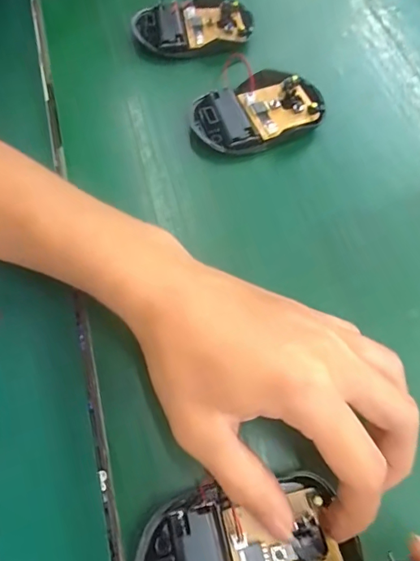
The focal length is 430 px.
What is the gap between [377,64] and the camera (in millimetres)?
333

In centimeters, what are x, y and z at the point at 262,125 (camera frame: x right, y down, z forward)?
(3.6, -11.0, 29.5)

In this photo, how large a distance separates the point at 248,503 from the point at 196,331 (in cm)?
7.3

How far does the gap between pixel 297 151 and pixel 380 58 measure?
12.0 cm

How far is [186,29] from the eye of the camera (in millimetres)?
324

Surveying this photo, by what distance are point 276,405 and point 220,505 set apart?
0.073 metres

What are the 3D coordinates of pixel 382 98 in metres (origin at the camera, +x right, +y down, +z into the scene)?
(0.129, -0.138, 0.319)

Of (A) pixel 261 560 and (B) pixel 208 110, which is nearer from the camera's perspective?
(A) pixel 261 560

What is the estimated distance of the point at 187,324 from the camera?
0.182 m

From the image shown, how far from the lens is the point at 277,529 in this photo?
19.5 centimetres

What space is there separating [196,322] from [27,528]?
16.7 cm

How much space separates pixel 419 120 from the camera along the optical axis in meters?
0.314

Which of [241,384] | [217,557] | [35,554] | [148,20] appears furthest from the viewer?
[148,20]

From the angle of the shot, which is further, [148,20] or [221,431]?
[148,20]

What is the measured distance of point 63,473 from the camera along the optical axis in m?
0.261

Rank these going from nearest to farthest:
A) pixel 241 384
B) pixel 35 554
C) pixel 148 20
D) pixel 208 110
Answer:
pixel 241 384
pixel 35 554
pixel 208 110
pixel 148 20

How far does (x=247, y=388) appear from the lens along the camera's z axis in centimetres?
17.4

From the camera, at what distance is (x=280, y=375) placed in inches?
6.71

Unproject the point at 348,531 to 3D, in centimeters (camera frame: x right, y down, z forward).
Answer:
(5.6, 10.1, 19.7)

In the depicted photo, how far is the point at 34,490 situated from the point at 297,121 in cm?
28.8

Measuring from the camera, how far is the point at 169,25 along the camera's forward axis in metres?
0.316

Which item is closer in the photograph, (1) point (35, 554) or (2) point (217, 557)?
(2) point (217, 557)

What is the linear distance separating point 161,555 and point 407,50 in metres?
0.380
